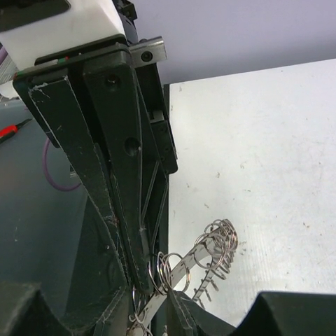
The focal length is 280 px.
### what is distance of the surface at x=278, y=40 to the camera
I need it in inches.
27.0

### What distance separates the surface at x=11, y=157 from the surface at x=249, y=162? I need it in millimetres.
539

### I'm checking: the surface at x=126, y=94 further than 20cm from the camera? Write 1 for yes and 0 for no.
0

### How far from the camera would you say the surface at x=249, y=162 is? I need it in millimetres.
511

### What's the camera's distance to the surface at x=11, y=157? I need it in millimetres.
635

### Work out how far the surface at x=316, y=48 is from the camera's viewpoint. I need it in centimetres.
70.3

